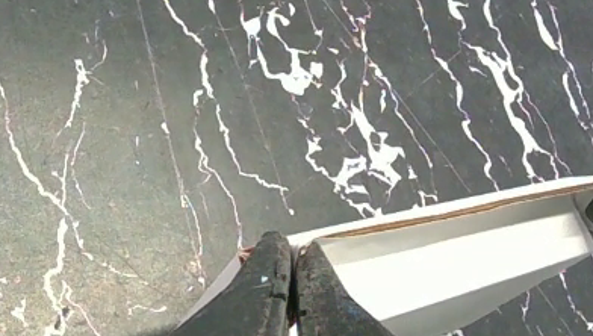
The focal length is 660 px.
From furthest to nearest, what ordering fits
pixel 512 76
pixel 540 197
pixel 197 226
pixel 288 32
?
pixel 512 76, pixel 288 32, pixel 197 226, pixel 540 197

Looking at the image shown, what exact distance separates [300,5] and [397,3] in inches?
2.33

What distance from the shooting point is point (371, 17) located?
32.2cm

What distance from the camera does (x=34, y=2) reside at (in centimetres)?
24.1

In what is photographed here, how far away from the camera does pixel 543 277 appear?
0.208 meters

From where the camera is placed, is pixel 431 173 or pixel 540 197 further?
pixel 431 173

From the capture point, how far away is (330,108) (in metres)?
0.289

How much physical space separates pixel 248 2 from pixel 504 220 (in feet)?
0.500

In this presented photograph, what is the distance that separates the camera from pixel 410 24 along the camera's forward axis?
33.3cm

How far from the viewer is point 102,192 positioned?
228 millimetres

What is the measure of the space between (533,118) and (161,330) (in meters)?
0.233

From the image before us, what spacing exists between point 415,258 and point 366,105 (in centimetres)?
13.3

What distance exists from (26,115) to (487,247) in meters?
0.158

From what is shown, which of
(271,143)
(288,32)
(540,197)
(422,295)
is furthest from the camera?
(288,32)

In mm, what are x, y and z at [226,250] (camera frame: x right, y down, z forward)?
(-26, 31, 243)

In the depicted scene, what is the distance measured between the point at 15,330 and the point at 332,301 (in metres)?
0.136

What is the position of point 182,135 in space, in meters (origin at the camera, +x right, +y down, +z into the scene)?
(-0.043, -0.012, 0.251)

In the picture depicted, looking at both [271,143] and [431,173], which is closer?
[271,143]

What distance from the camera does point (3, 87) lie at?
0.225 m

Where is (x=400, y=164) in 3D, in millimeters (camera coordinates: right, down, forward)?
(47, -2, 298)

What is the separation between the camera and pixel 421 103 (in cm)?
31.7

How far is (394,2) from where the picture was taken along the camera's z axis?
13.08 inches

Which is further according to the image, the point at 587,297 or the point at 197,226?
the point at 587,297
